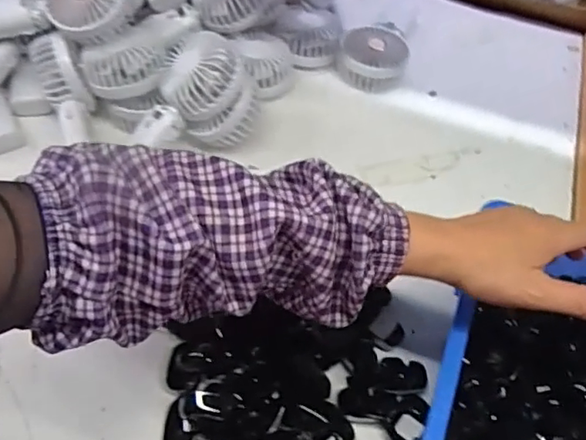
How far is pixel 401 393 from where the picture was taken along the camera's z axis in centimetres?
47.3

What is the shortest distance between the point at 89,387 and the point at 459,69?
0.601 metres

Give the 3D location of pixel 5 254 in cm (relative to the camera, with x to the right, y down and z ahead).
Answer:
(-13.8, 1.7, 27.4)

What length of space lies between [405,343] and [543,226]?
0.174m

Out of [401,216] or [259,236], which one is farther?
[401,216]

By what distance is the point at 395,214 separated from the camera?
1.195 feet

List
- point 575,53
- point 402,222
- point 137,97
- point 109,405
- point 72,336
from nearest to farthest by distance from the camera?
1. point 72,336
2. point 402,222
3. point 109,405
4. point 137,97
5. point 575,53

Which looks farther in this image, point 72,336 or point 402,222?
point 402,222

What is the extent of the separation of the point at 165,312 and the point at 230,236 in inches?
2.21

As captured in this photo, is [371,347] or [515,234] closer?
[515,234]

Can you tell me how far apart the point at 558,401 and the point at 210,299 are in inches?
11.97

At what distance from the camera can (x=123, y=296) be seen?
0.318 m

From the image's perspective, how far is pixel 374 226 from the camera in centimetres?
33.8

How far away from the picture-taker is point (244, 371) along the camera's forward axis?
46.0cm

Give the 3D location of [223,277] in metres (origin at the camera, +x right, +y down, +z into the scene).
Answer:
(-0.040, 0.033, 0.331)

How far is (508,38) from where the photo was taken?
0.818 metres

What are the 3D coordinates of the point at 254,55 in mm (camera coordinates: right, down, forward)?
(-46, -198, 684)

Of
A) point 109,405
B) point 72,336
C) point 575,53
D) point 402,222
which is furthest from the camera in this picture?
point 575,53

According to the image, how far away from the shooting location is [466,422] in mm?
454

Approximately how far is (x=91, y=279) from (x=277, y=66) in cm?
45.8

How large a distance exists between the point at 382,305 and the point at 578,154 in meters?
0.335

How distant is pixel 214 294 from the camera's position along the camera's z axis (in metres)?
0.328

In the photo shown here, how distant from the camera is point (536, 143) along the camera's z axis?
0.686 m
